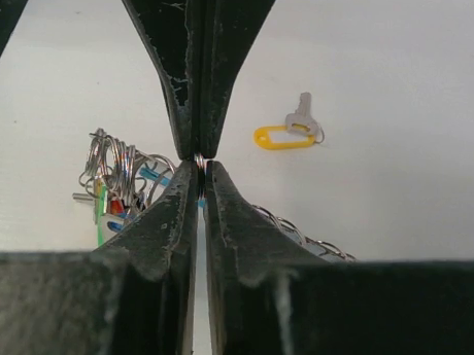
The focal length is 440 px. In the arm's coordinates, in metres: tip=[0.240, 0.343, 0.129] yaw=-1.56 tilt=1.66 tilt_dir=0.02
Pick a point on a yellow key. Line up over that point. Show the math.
Yellow key: at (285, 135)
Spot straight below the gripper: (201, 169)
Gap right in the picture ~ 0.077 m
Gap up in the picture ~ 0.136 m
Picture right, in the arm's axes = (cos(yaw), sin(yaw)) = (cos(-1.56), sin(-1.56)) = (0.011, -1.000)
Picture up, in the arm's axes = (-sin(yaw), cos(yaw)) = (1.000, 0.011)
Move = gap right * picture right + gap up * picture up = 0.077 * (0.011, -1.000) + 0.136 * (1.000, 0.011) = (0.137, -0.076) m
Target = tip + move = (0.240, 0.343) + (0.137, -0.076) = (0.377, 0.267) m
Length of the move = sqrt(0.137**2 + (-0.076)**2) = 0.157 m
Lined up before the move (within 0.02 m)? 0.157 >= 0.02, so no
